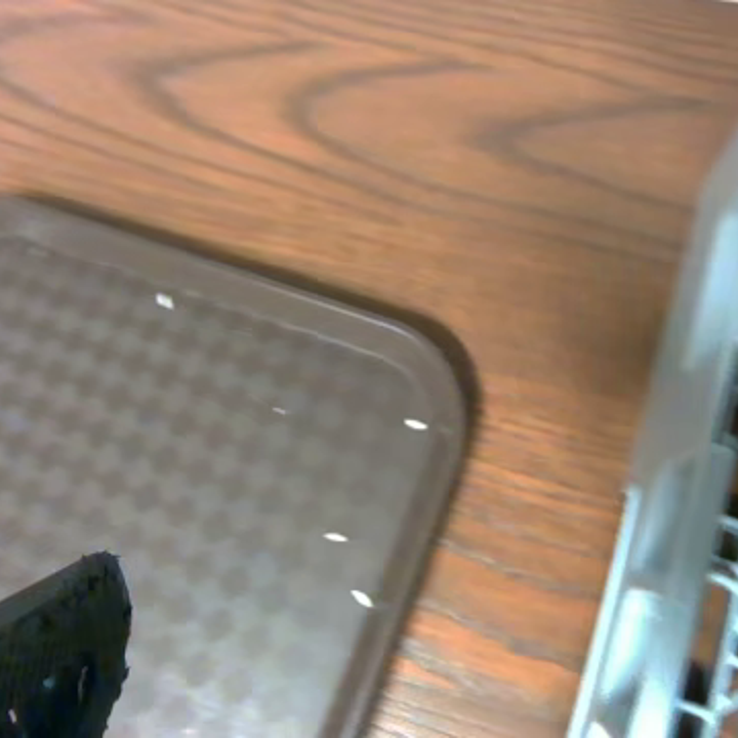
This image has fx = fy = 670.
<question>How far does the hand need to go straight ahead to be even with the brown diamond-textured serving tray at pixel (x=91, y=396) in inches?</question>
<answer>Measured along the approach axis, the fingertips are short of the brown diamond-textured serving tray by 7.8 inches.</answer>
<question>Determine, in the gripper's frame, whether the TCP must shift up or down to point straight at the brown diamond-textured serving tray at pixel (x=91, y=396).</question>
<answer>For pointing at the brown diamond-textured serving tray at pixel (x=91, y=396), the required vertical shift in gripper coordinates is down.</answer>
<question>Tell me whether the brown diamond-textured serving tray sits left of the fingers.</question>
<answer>yes</answer>
